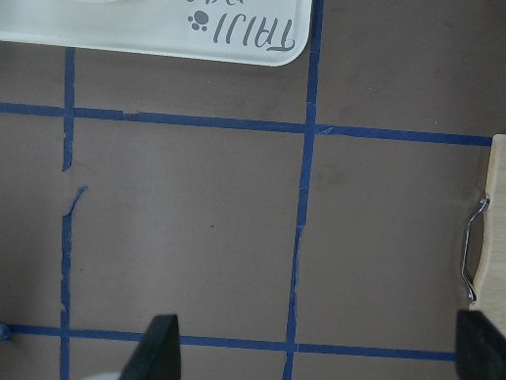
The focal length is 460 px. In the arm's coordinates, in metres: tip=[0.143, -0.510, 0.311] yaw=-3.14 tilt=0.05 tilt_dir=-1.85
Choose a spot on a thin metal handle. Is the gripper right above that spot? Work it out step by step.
Thin metal handle: pixel (484, 202)
Spot straight below the gripper: (289, 193)
Error right in the image ≈ 0.199 m
Error up in the image ≈ -0.012 m
Image right, in the arm's axes = (cos(yaw), sin(yaw)) = (cos(-3.14), sin(-3.14)) = (-1.000, -0.002)
Image up, in the arm's axes = (-sin(yaw), cos(yaw)) = (0.002, -1.000)
Move = error right × image right + error up × image up = 0.199 × (-1.000, -0.002) + (-0.012) × (0.002, -1.000) = (-0.199, 0.012) m
Target = tip + move = (0.143, -0.510) + (-0.199, 0.012) = (-0.056, -0.498) m
Distance to move = √((-0.199)² + 0.012²) = 0.199 m
Lined up (within 0.02 m)? 0.199 ≥ 0.02, so no
